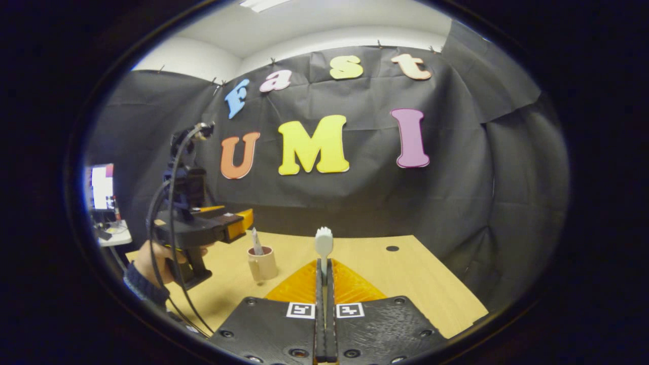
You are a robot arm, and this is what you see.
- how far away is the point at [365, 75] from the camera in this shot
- Around 70.5 centimetres.
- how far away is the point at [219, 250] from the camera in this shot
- Around 52.7 centimetres.
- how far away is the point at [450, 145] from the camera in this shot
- Around 55.6 centimetres.
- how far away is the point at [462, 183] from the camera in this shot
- Around 54.3 centimetres.
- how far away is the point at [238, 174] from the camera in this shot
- Around 88.0 centimetres.
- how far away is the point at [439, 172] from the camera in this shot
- Around 58.1 centimetres.
